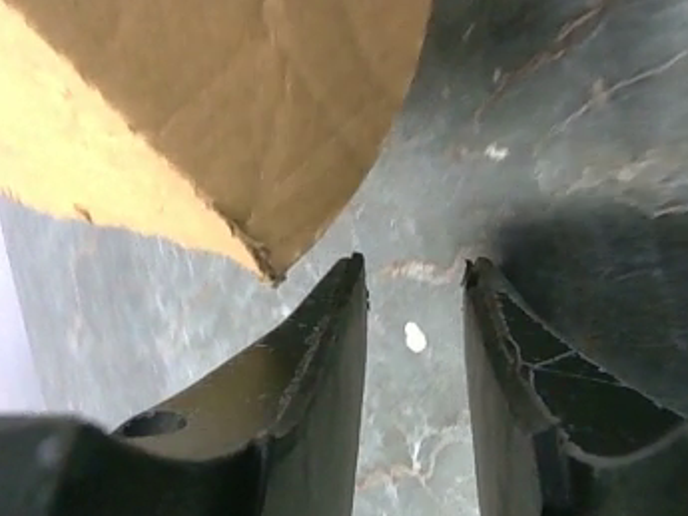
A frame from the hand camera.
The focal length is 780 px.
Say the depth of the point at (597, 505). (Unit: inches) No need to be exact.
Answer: 2 in
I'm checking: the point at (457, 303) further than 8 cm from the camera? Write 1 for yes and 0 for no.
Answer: 1
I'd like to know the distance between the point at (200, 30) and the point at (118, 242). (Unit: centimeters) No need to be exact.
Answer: 30 cm
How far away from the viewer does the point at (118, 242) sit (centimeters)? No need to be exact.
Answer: 38 cm
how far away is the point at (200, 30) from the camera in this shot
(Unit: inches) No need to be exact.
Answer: 4 in
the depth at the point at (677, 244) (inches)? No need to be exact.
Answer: 4 in
